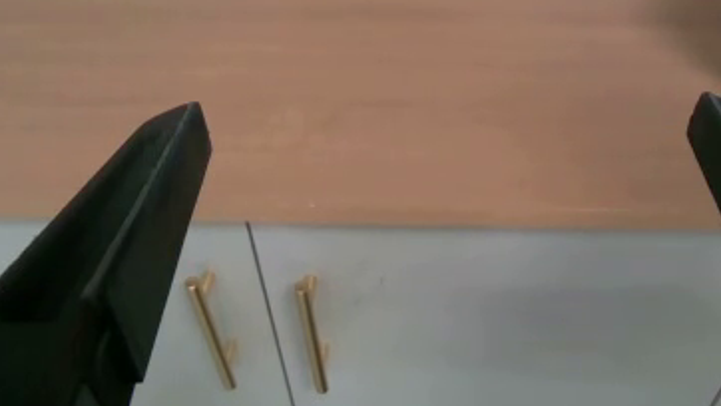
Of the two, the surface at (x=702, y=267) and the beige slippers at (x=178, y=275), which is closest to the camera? The camera can't see the beige slippers from here.
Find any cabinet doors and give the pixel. (x=427, y=361)
